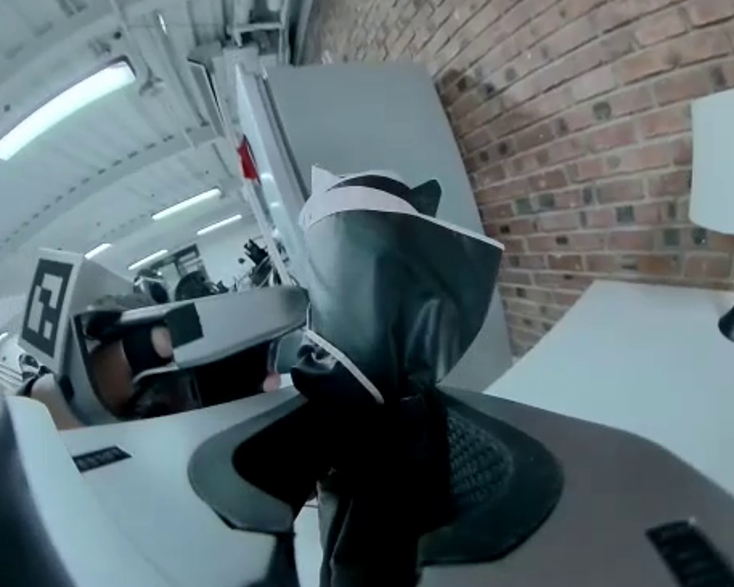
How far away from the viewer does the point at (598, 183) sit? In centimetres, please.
37.2 cm
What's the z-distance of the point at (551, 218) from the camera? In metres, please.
0.524 m
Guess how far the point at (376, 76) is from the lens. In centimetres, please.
48.8 cm
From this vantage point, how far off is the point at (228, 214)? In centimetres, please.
370.4 cm
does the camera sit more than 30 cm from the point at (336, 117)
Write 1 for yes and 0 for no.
1
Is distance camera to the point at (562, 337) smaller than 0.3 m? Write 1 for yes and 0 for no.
0
